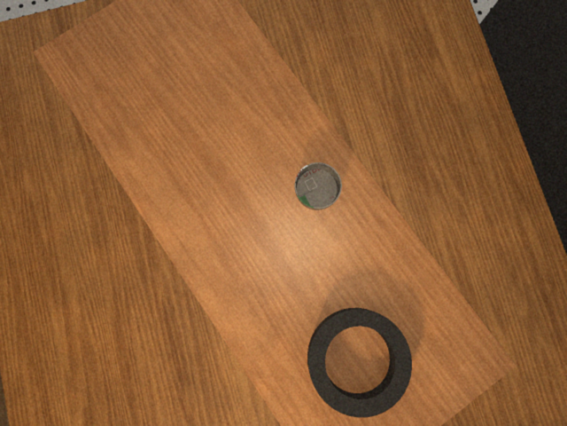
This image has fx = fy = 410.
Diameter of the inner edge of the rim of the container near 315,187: 5 centimeters
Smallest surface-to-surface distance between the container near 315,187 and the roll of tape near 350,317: 12 centimeters
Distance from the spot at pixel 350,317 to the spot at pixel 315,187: 16 centimeters
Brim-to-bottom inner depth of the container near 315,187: 2 centimeters
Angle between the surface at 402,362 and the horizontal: 0 degrees
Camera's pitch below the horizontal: 81 degrees
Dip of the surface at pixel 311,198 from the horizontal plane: 0 degrees
